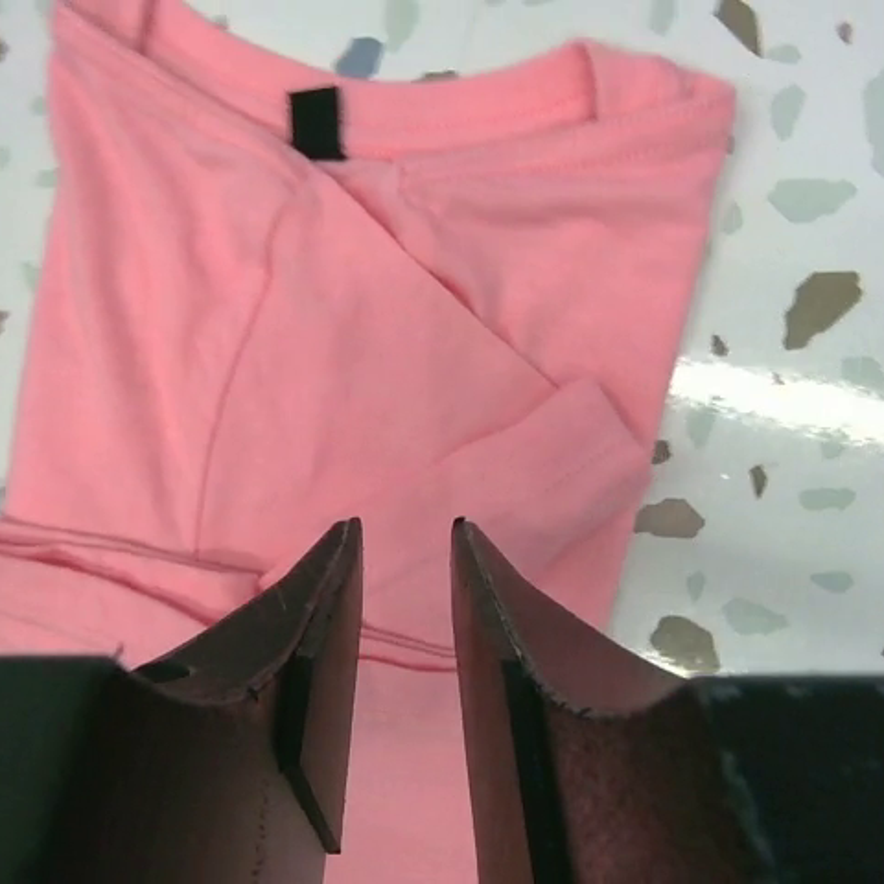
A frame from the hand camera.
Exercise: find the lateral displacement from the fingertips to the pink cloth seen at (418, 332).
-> 0.4cm to the right
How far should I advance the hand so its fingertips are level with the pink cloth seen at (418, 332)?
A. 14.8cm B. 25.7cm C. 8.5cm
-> C.
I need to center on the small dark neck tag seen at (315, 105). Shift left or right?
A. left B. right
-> A.
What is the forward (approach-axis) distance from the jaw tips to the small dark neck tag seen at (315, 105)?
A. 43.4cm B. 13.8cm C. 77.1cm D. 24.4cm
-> B.
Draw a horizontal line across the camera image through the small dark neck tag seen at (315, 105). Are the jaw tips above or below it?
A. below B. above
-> A.
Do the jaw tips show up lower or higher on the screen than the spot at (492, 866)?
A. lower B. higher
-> B.
